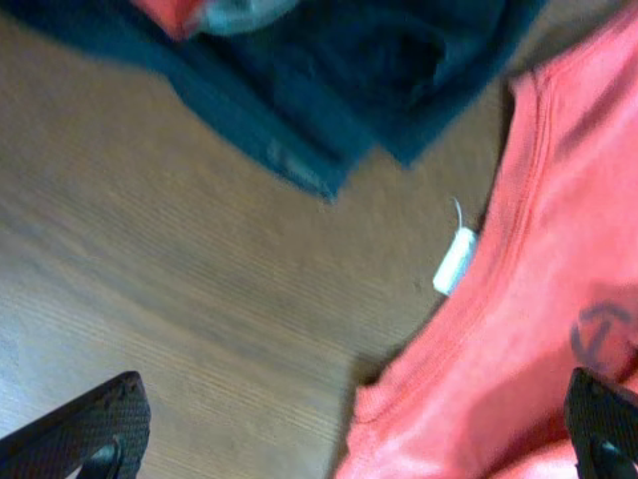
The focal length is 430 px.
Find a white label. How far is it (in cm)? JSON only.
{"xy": [455, 265], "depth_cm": 21.8}
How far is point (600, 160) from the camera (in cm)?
22.2
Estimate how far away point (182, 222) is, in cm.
20.1
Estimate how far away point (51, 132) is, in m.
0.19
